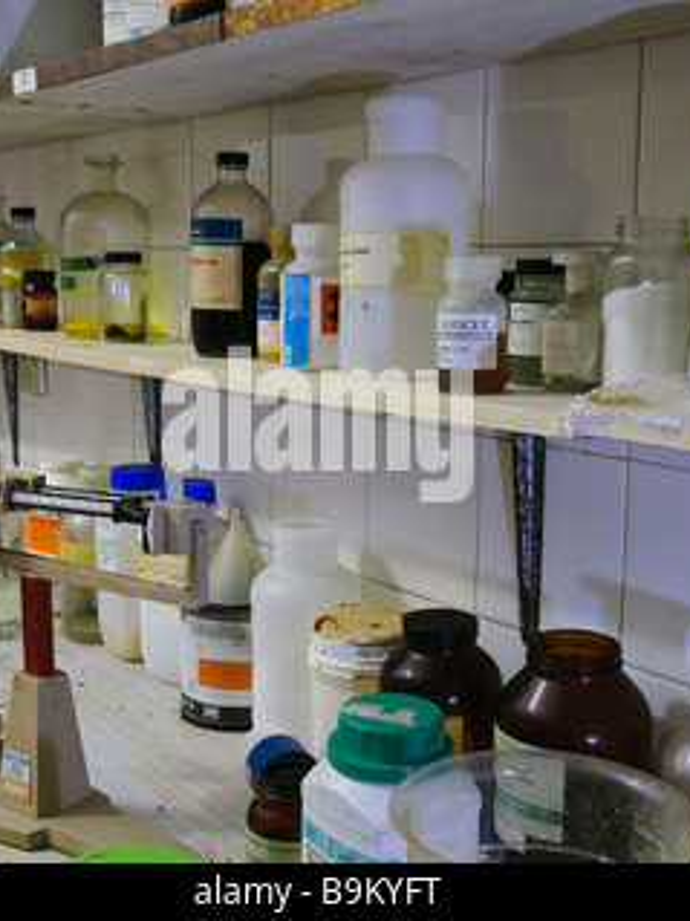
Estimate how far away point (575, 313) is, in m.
1.047
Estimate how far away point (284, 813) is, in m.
1.060
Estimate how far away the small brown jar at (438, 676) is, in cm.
113.7
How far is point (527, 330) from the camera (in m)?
1.094
